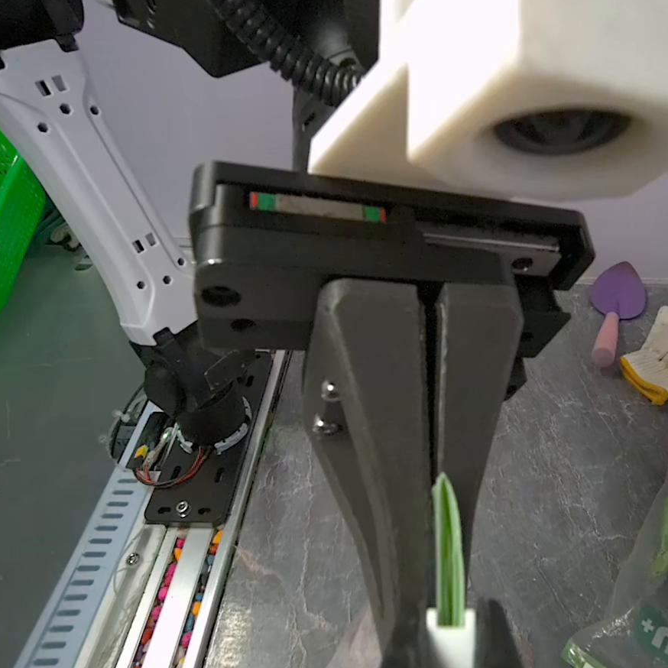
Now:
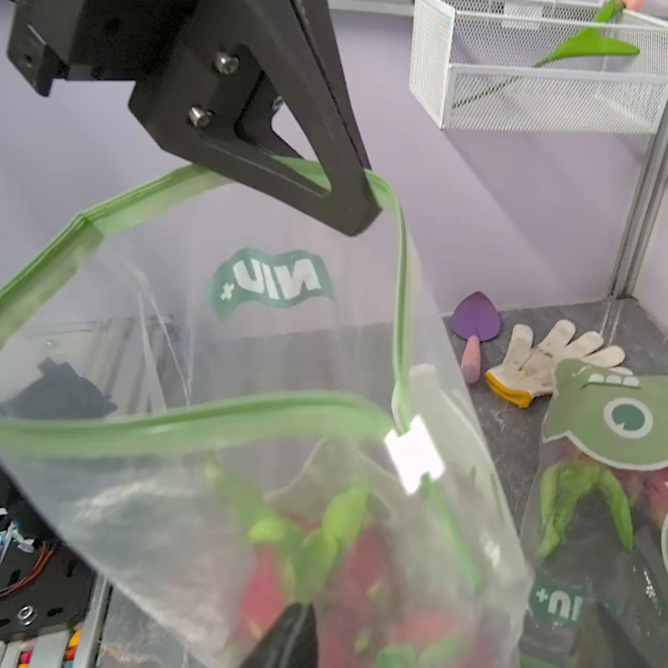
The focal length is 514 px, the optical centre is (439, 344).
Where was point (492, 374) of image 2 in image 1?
[628, 360]
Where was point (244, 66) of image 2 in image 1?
moved
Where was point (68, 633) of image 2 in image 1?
[212, 531]
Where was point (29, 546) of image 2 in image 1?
[188, 447]
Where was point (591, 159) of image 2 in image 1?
out of view
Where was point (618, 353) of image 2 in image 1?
out of view
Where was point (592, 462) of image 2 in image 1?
out of view
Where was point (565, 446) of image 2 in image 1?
out of view
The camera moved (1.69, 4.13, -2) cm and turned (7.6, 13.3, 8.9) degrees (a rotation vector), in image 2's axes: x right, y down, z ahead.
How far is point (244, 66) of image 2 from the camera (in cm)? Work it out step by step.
Match in image 1: it moved, so can't triangulate
Depth ≈ 15.0 cm
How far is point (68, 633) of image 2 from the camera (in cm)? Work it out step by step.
Match in image 1: (212, 531)
Lens distortion: small, but non-square pixels can throw off triangulation
Depth ≈ 39.6 cm
